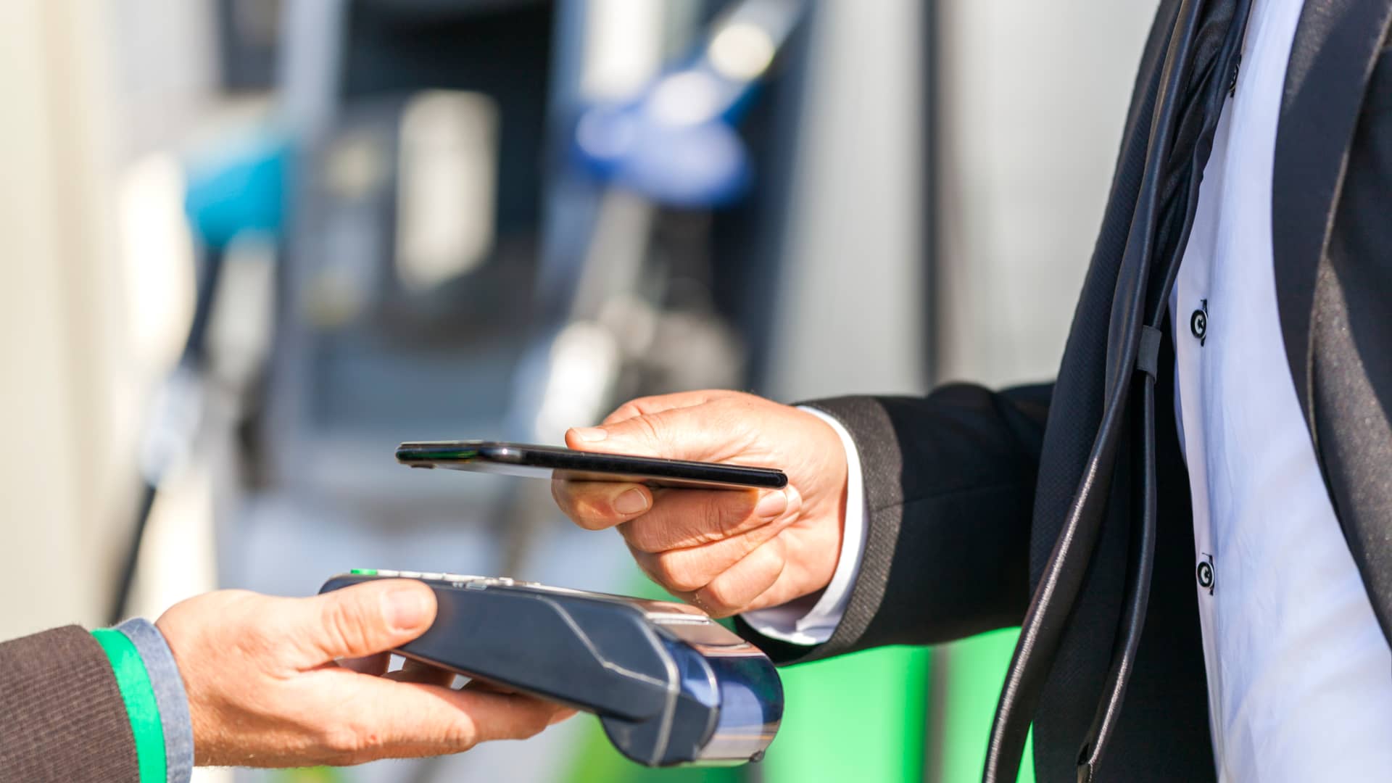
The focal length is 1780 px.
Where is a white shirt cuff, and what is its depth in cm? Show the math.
Position in the image: (837, 594)
Opposite edges: (798, 641), (853, 441)
Apparent size = sqrt((853 - 798)^2 + (641 - 441)^2) = 207 px
Real size ≈ 8.9 cm
Distance = focal length * real size / apparent size = 1780 * 8.9 / 207 = 76.5 cm
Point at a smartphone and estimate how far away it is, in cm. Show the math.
Position in the image: (583, 465)
Opposite edges: (397, 449), (786, 482)
Apparent size = sqrt((786 - 397)^2 + (482 - 449)^2) = 390 px
Real size ≈ 13.8 cm
Distance = focal length * real size / apparent size = 1780 * 13.8 / 390 = 63.0 cm
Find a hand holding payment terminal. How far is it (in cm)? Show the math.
Position in the image: (605, 662)
Opposite edges: (325, 583), (780, 721)
Apparent size = sqrt((780 - 325)^2 + (721 - 583)^2) = 475 px
Real size ≈ 15.8 cm
Distance = focal length * real size / apparent size = 1780 * 15.8 / 475 = 59.2 cm
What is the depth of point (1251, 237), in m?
0.62
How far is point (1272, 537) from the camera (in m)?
0.61
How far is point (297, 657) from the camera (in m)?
0.64
